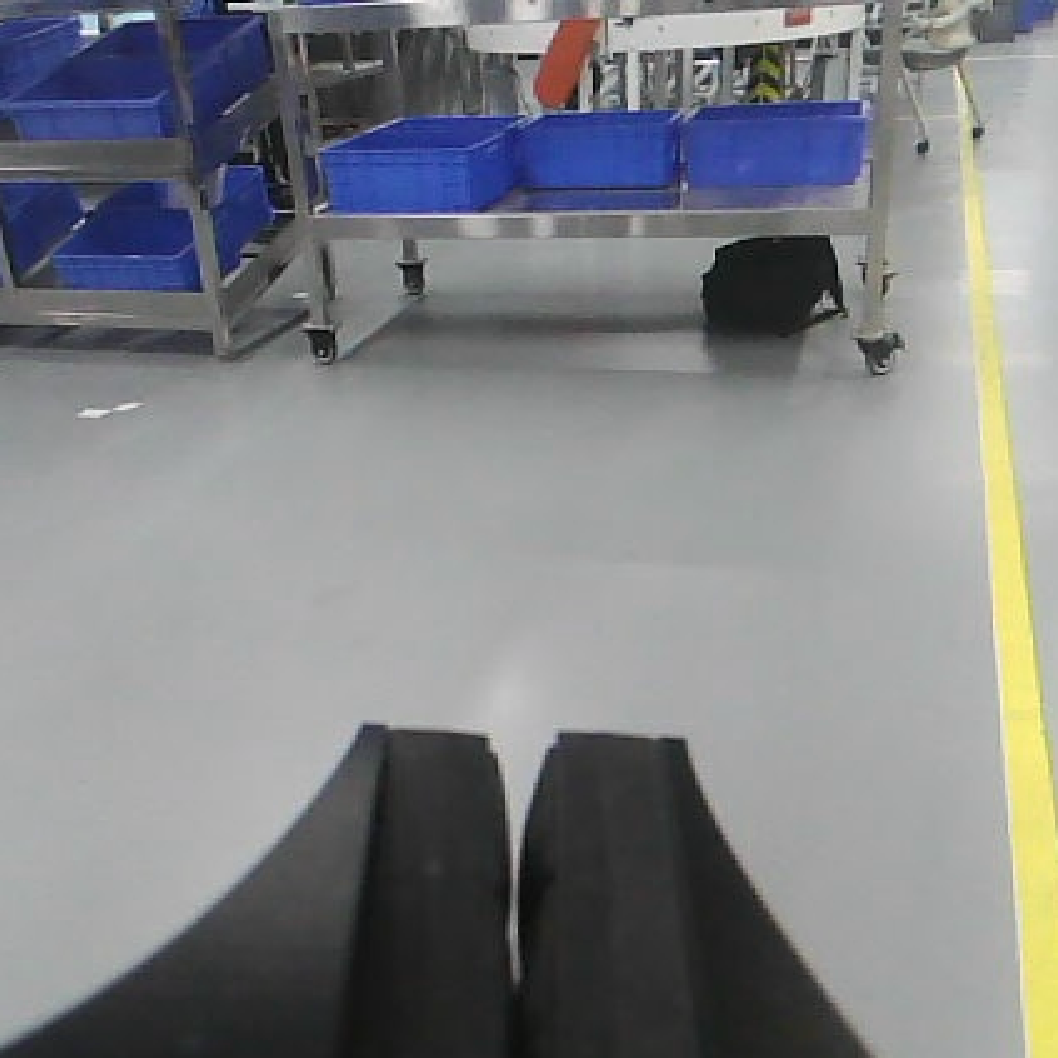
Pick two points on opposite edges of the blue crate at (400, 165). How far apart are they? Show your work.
True size ~ 49.6 cm
Opposite edges: (323, 165), (516, 165)
Size in the image = 516 - 323 = 193 px
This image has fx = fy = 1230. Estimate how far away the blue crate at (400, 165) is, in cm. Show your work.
Distance = focal length * true size / size in the image = 1230 * 49.6 / 193 = 316.1 cm
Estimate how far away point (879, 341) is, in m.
2.817
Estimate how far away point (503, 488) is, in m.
2.407
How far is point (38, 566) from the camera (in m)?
2.220
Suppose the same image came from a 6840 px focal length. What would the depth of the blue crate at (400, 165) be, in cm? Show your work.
Distance = focal length * true size / size in the image = 6840 * 49.6 / 193 = 1757.8 cm
